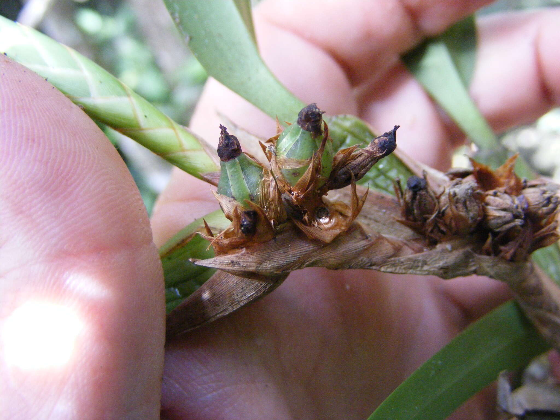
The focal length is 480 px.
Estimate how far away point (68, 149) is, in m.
0.080
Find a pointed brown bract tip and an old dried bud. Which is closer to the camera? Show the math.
Pointed brown bract tip: at (498, 176), depth ≈ 10.0 cm
Old dried bud: at (360, 160), depth ≈ 7.6 cm
Depths: 7.6 < 10.0
Answer: old dried bud
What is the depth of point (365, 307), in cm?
13.2
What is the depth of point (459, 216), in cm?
9.1
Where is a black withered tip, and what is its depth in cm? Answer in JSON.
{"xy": [228, 145], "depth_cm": 7.2}
